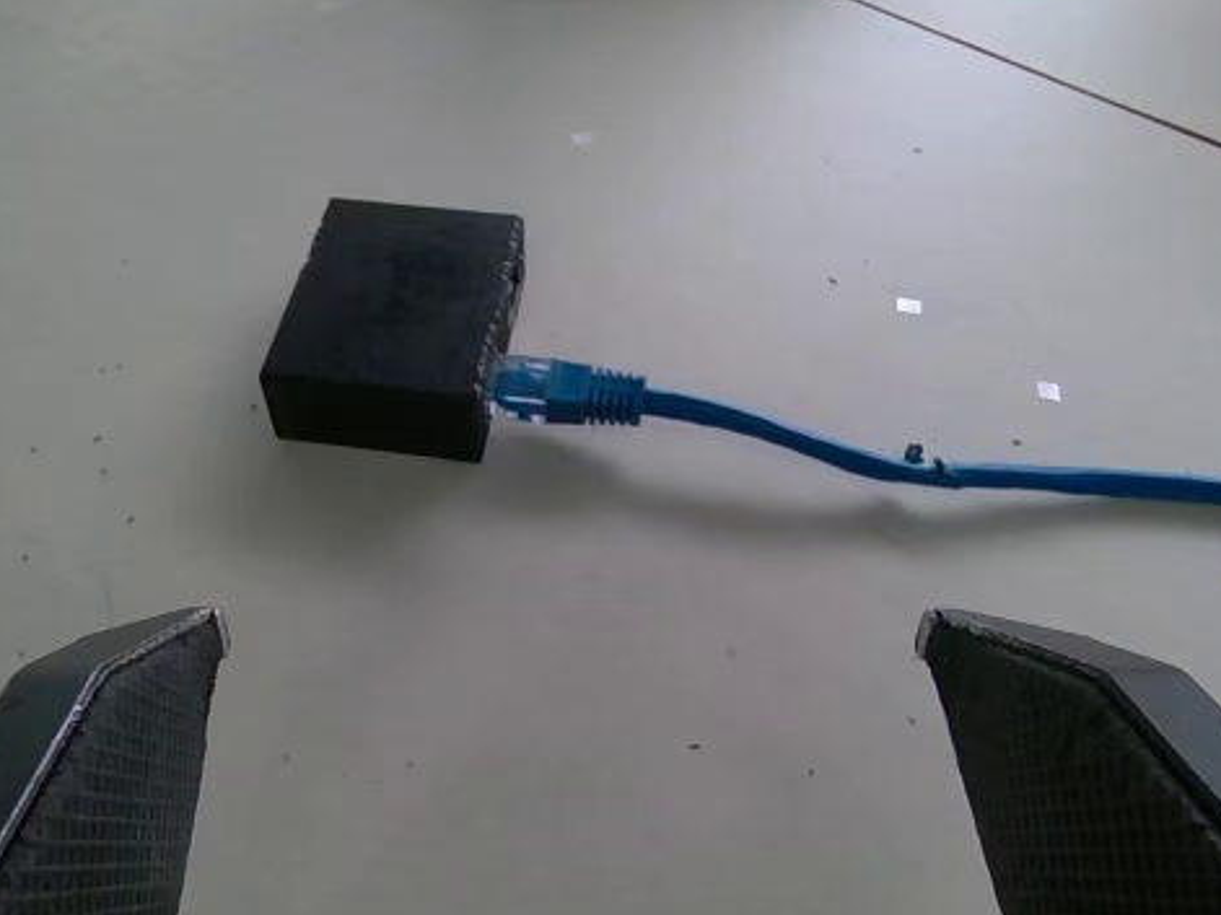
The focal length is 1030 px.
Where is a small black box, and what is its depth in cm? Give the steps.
Pixel: (400, 312)
Edges: (285, 313), (507, 340)
Span in pixels = √((507 - 285)² + (340 - 313)²) = 224 px
True span ≈ 4.6 cm
Depth = focal length · true span / span in pixels = 1030 · 4.6 / 224 = 21.2 cm
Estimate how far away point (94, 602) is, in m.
0.19
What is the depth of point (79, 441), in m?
0.22
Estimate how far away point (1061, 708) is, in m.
0.08
